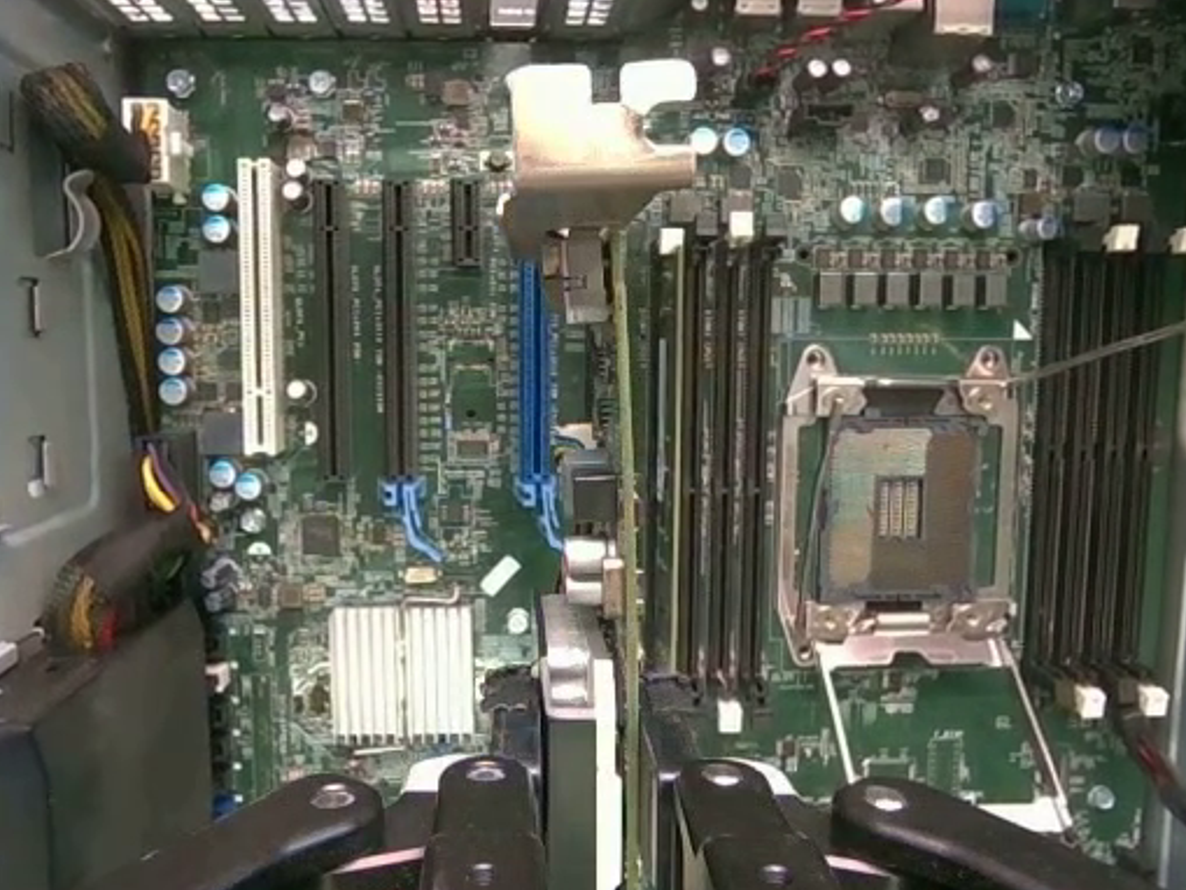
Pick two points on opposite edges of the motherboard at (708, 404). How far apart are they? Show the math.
Actual size ≈ 31.4 cm
Edge pixels: (164, 386), (1168, 420)
Size in pixels = √((1168 - 164)² + (420 - 386)²) = 1005 px
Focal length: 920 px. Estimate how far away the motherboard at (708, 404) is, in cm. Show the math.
Depth = focal length × actual size / size in pixels = 920 × 31.4 / 1005 = 28.7 cm
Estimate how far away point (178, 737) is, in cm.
24.5
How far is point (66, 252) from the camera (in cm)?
22.9
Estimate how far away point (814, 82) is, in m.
0.273
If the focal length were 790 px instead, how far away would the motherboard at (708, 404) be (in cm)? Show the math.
Depth = focal length × actual size / size in pixels = 790 × 31.4 / 1005 = 24.7 cm
